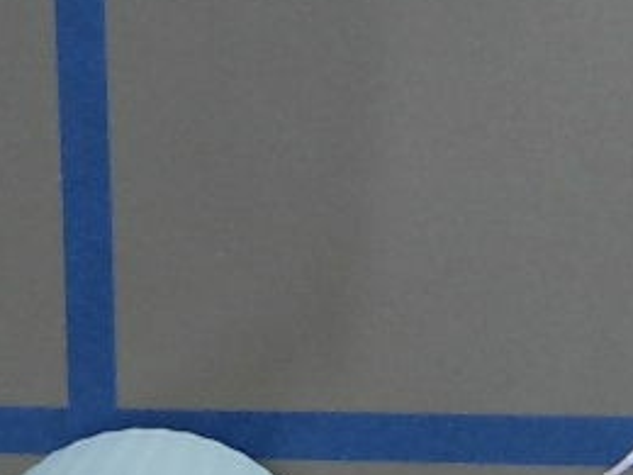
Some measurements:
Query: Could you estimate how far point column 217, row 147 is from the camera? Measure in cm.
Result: 22.0
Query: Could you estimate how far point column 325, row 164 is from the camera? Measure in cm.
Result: 22.1
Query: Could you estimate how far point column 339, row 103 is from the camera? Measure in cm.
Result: 22.0
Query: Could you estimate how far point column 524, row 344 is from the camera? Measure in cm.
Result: 22.3
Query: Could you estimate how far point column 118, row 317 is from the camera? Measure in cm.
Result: 22.3
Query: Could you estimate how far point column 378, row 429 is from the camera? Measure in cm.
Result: 22.5
